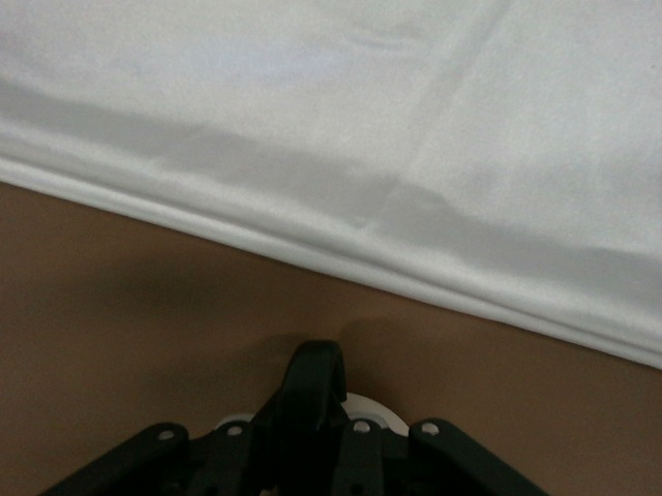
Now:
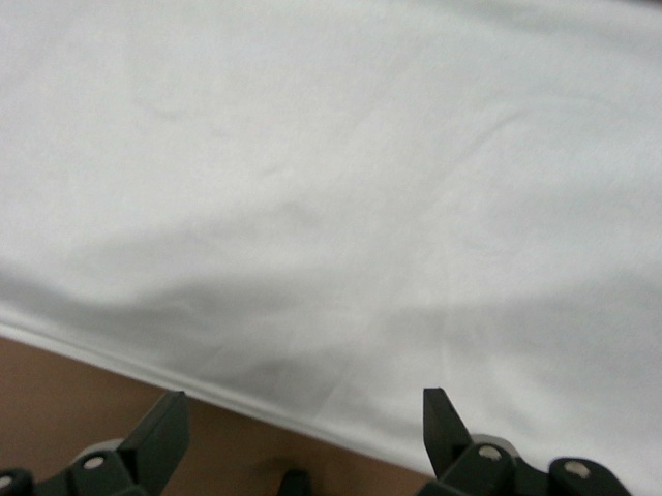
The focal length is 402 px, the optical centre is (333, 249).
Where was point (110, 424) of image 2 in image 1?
[20, 279]
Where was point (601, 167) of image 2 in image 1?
out of view
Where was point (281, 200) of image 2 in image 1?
out of view
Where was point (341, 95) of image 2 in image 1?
out of view
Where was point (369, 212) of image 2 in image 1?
out of view
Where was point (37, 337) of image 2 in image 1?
out of view
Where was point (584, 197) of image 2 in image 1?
out of view
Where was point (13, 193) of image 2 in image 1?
out of view
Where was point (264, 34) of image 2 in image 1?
out of view
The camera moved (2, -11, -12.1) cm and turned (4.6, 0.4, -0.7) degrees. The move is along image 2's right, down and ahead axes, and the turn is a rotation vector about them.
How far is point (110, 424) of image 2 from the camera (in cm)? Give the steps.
Same point in image 1: (20, 279)
Lens distortion: small
Corrected for the turn = (20, 279) rotated by (-4.6, -0.4, 0.7) degrees = (12, 308)
Parallax in y = 308 - 424 = -116 px
Pixels from centre = 308 - 249 = 59 px
Depth = (focal length × move down - pixels from centre × move ahead) / parallax = (402 × (-11) - 59 × (-12.1)) / (-116) = (-4422 - (-713.9)) / (-116) = -3708.1 / (-116) = 32.0 cm
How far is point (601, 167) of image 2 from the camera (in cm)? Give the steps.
Same point in image 1: out of view, so can't triangulate
Estimated depth ≈ 27.0 cm
